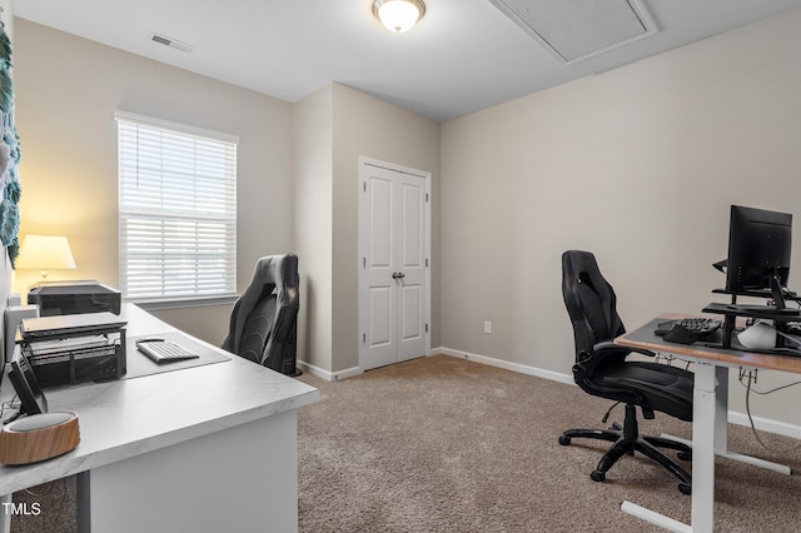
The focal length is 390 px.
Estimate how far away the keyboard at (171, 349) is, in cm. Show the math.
Edges: (140, 352), (195, 353)
Real size ≈ 20.4 cm
Size in the image = √((195 − 140)² + (353 − 352)²) = 55 px
Distance = focal length × real size ÷ size in the image = 390 × 20.4 ÷ 55 = 144.7 cm
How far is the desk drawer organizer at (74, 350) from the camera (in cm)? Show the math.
Edges: (21, 349), (126, 349)
Real size ≈ 30.4 cm
Size in the image = 126 − 21 = 105 px
Distance = focal length × real size ÷ size in the image = 390 × 30.4 ÷ 105 = 112.9 cm
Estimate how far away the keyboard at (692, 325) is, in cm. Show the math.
Edges: (657, 325), (720, 328)
Real size ≈ 28.7 cm
Size in the image = √((720 − 657)² + (328 − 325)²) = 63 px
Distance = focal length × real size ÷ size in the image = 390 × 28.7 ÷ 63 = 177.7 cm
